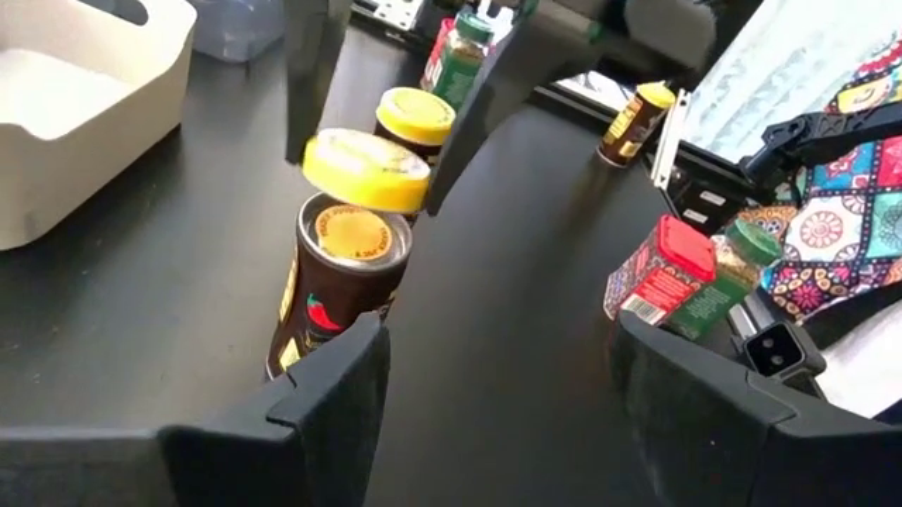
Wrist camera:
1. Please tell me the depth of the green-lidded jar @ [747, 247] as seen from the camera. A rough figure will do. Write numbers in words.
three hundred fifty millimetres
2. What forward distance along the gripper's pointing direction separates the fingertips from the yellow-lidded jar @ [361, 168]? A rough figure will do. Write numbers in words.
fifty-six millimetres
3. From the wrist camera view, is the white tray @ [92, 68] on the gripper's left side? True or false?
true
